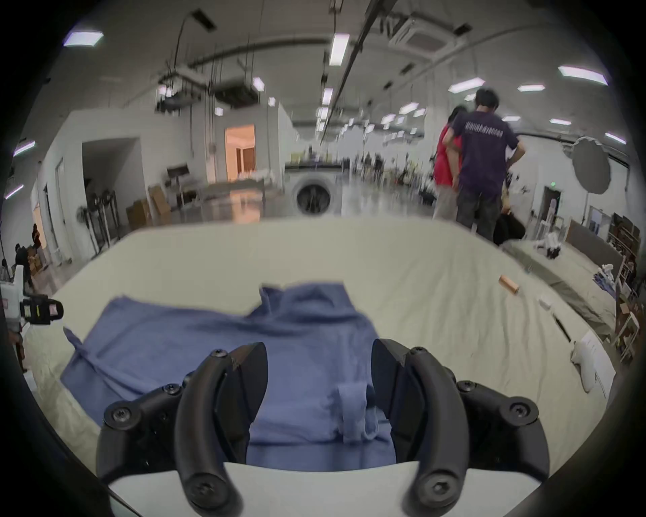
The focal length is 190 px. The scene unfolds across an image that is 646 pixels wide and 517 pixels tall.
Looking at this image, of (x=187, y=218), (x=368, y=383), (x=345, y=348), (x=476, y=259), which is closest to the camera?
(x=368, y=383)

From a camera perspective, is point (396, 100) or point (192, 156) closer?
point (192, 156)

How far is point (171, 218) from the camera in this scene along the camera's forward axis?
3625mm

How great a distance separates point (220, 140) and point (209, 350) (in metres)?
7.49

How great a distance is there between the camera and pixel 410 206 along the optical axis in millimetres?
4050

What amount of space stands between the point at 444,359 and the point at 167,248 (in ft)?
3.05

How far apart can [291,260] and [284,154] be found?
7165 mm

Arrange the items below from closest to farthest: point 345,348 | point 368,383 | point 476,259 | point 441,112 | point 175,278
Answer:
1. point 368,383
2. point 345,348
3. point 175,278
4. point 476,259
5. point 441,112

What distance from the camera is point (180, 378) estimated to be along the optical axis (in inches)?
7.81

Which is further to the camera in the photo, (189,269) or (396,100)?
(396,100)

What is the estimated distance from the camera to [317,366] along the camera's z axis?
0.25 meters

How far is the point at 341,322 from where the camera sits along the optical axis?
31.4 centimetres

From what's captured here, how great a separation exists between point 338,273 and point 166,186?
20.867 ft

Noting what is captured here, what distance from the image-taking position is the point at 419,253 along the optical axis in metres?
0.56

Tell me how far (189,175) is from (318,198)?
5351 millimetres

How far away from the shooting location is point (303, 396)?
0.21 meters

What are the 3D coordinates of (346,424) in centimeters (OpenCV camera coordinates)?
(2.7, 19.1, 16.5)

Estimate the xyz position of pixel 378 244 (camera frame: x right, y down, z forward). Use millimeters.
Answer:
(182, -49, 617)

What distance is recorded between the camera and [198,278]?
438 mm

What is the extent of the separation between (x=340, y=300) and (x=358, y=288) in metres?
0.08

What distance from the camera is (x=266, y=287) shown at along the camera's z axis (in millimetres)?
335

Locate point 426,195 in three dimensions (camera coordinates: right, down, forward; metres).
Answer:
(2.519, -1.543, 4.073)

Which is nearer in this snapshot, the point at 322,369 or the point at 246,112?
the point at 322,369
